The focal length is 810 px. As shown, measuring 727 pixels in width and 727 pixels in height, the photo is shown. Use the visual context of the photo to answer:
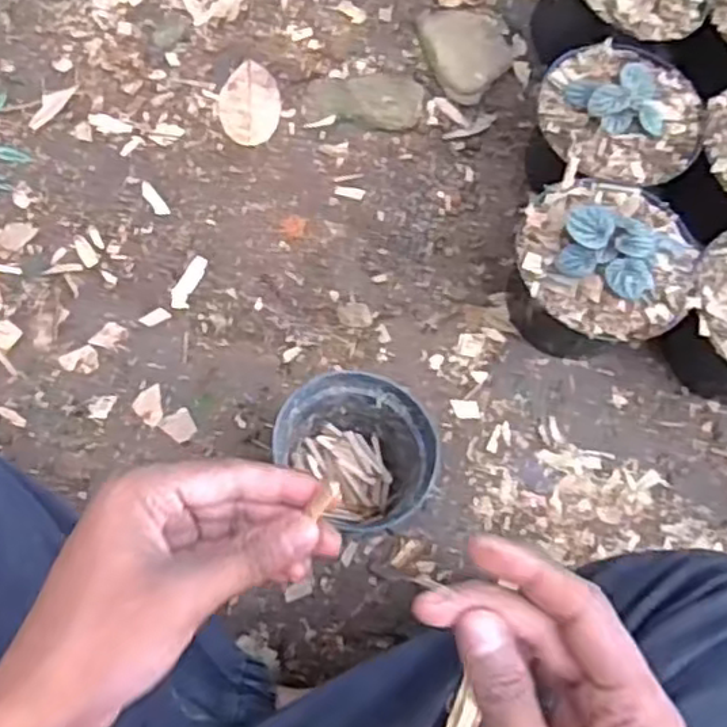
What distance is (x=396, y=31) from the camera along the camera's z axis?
2.845ft

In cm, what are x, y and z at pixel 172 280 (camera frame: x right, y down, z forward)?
(-18.6, -8.3, 75.3)

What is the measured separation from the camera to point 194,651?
55.8cm

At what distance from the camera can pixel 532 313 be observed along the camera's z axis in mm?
762

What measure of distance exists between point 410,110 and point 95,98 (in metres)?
0.33

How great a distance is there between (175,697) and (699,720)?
306 mm

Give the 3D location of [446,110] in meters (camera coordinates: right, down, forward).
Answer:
(0.083, -0.273, 0.854)

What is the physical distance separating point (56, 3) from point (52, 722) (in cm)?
78.0

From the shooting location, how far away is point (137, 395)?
70.9cm

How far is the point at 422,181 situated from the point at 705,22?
301 mm

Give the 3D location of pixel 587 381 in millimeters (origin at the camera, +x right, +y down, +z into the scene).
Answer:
(198, 10, 779)

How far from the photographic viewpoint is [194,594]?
323 millimetres

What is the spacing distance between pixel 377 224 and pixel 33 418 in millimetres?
376

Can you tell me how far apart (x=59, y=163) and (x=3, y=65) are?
14.2 cm

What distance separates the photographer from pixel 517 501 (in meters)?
0.74

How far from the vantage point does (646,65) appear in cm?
76.8

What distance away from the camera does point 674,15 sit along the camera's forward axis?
772 mm

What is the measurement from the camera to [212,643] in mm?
568
